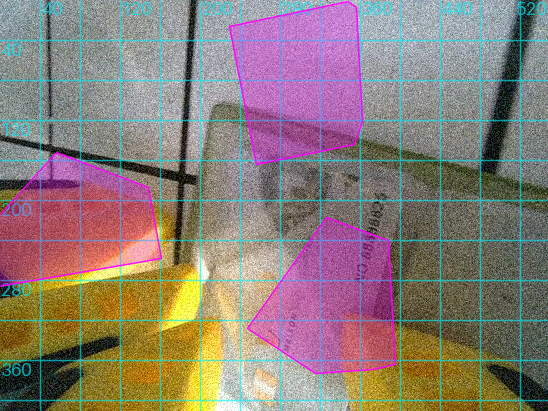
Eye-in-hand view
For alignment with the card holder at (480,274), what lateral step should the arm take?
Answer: right by 4.5 cm
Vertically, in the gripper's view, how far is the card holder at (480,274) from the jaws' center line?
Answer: up by 2.5 cm
